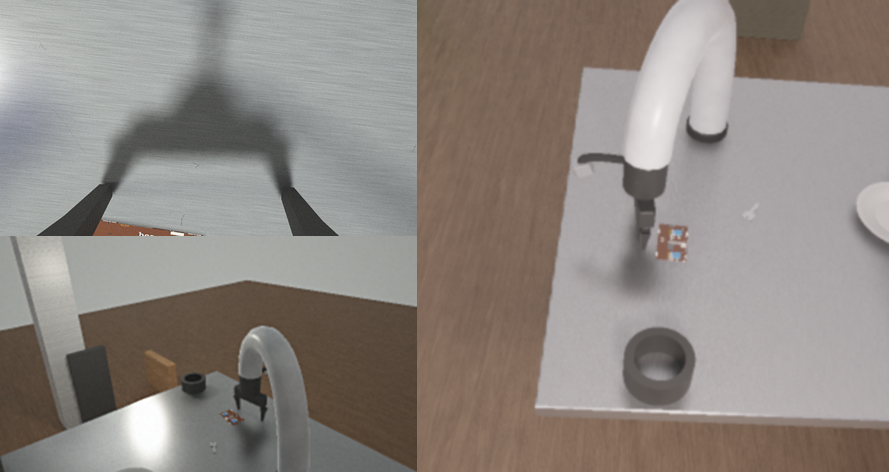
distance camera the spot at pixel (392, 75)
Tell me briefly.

I'd estimate 12.4 centimeters.

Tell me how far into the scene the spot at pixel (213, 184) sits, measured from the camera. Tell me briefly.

Its depth is about 15.0 centimeters.

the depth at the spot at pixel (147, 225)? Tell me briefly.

Close to 16.3 centimeters.

